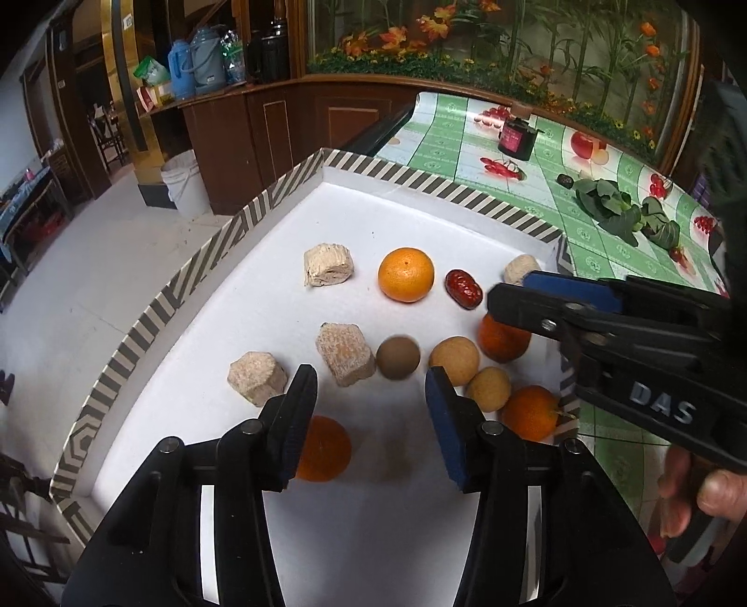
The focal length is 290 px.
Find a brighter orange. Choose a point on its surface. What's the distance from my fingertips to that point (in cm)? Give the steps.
Where the fingertips would meet: pixel (369, 380), depth ≈ 13.1 cm
Brighter orange: pixel (405, 271), depth ≈ 16.2 cm
Ahead = object depth − fingertip depth = 16.2 − 13.1 = 3.1 cm
Right of the fingertips ≈ 2.0 cm
Down from the fingertips ≈ -5.4 cm
Distance = √(ahead² + right² + down²) = √(3.1² + 2.0² + (-5.4)²) = 6.5 cm
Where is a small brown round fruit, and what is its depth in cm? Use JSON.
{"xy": [457, 355], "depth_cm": 13.9}
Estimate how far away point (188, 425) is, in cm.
12.3
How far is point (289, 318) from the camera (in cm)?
16.8
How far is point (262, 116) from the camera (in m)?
1.023
